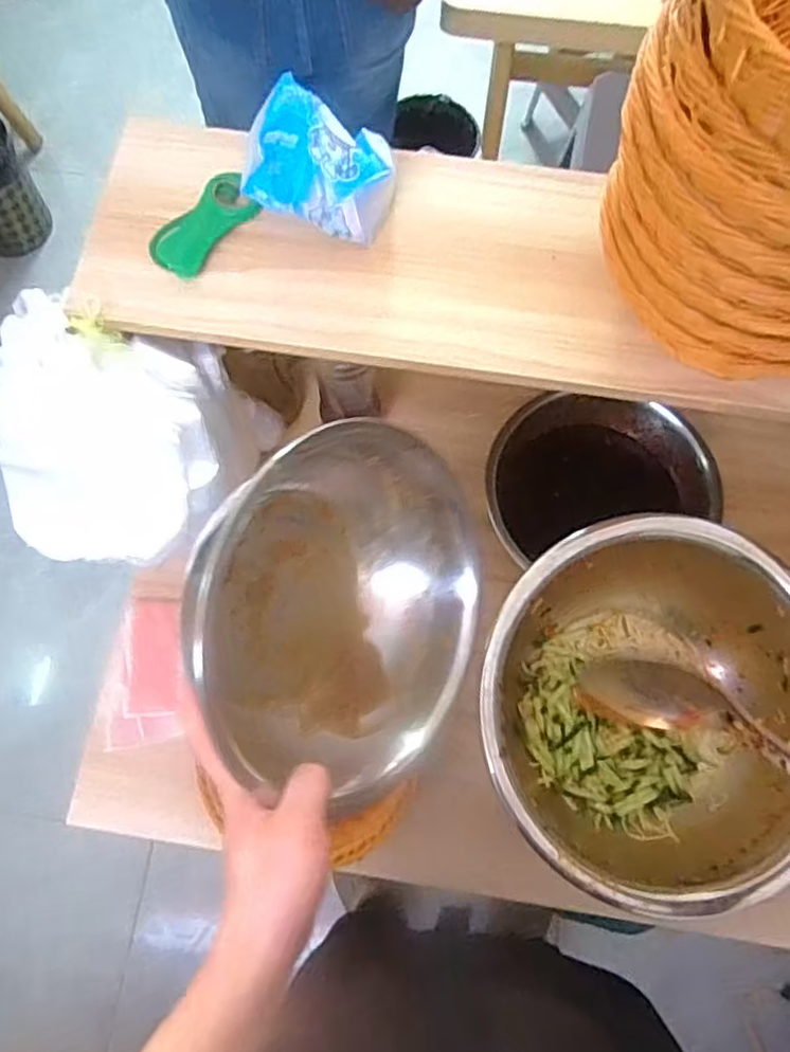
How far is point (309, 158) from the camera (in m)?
0.480
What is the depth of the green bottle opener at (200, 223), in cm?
54.1
